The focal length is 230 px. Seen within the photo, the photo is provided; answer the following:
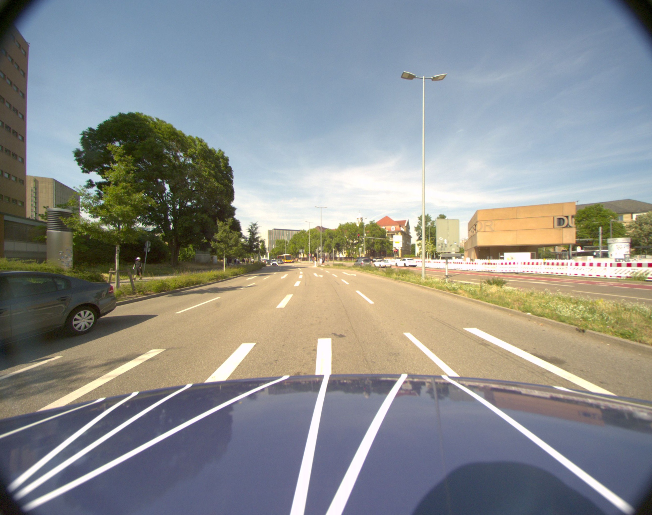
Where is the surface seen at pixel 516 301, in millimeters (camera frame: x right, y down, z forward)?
(6237, 1377, 7547)

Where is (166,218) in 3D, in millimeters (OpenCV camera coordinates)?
(-19930, -5141, 28344)

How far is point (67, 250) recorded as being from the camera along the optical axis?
12801mm

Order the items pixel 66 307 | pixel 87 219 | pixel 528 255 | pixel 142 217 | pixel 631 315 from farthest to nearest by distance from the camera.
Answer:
1. pixel 528 255
2. pixel 142 217
3. pixel 87 219
4. pixel 631 315
5. pixel 66 307

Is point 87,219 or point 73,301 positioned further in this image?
point 87,219

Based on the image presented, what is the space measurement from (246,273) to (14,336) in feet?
72.6

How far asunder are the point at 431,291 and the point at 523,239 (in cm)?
2635

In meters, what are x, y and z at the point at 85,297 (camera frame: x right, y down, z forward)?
(-5.42, 0.84, 5.13)

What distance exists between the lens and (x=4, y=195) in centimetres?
3401

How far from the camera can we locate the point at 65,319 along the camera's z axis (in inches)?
182

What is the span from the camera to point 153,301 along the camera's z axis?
10.0 m

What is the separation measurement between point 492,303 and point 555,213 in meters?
29.3

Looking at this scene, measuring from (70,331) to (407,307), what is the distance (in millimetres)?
8423

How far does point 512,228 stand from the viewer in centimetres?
2802

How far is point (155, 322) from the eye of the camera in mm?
6489

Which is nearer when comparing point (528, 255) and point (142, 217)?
point (142, 217)

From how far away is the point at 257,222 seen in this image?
32379mm

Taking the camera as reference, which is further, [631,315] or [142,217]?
[142,217]

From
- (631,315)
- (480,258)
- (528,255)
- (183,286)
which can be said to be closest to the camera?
(631,315)

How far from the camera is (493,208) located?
94.6 feet

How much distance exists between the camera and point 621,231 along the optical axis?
72.6 m

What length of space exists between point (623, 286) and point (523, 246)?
2117 cm

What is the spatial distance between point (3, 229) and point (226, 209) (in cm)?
1744
